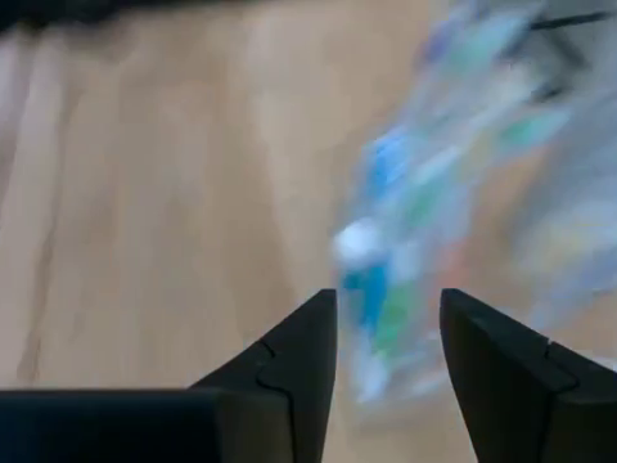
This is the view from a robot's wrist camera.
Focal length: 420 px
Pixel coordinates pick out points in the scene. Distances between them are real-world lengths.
Input: Give an estimate of the distance between the spot at (498,291) and the spot at (241,342).
Output: Roughly 7.8 inches in a straight line.
Input: How do the spot at (55,22) and the spot at (498,291) compare, which is closer to the camera?
Output: I'd say the spot at (498,291).
Input: The spot at (188,260) is further than the spot at (364,407) by how much?
Output: Roughly 3.1 inches farther from the camera.
Input: Can you measure the spot at (364,407) to the spot at (163,245)?
Output: Straight line: 8.3 inches.
Input: The spot at (241,342): more than 5.3 inches from the lens or not? Reply YES or NO.
Output: YES.
Input: How far is the spot at (226,221) from me, looking through this camera?
Output: Approximately 14.6 inches.
Input: Checking: how far is the spot at (188,260) from the spot at (226,221)?
Output: Close to 1.8 inches.
